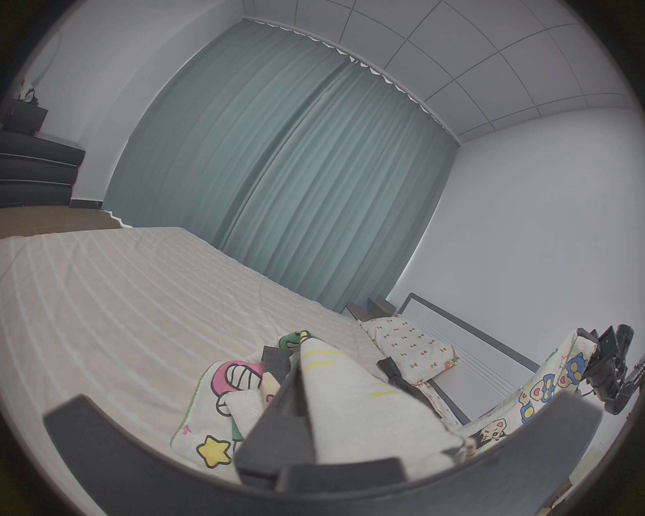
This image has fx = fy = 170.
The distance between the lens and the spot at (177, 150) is 116.9 centimetres.
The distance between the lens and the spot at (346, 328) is 114.3 centimetres.
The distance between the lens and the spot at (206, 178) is 127.3 centimetres.
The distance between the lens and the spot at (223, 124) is 121.0 centimetres.
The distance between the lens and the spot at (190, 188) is 126.1 centimetres.
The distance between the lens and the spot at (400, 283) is 173.0 centimetres.
